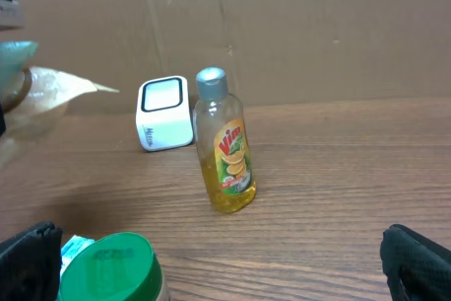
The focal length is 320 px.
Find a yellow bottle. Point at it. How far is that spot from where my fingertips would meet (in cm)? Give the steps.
Where the fingertips would meet: pixel (228, 239), depth ~ 9.5 cm
Yellow bottle: pixel (218, 112), depth ~ 33.0 cm
Ahead = object depth - fingertip depth = 33.0 - 9.5 = 23.5 cm
Right of the fingertips ~ -1.1 cm
Down from the fingertips ~ -4.4 cm
Total distance = sqrt(ahead**2 + right**2 + down**2) = sqrt(23.5**2 + (-1.1)**2 + (-4.4)**2) = 23.9 cm
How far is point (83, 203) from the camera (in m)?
0.435
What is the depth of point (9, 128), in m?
0.282
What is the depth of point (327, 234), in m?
0.320
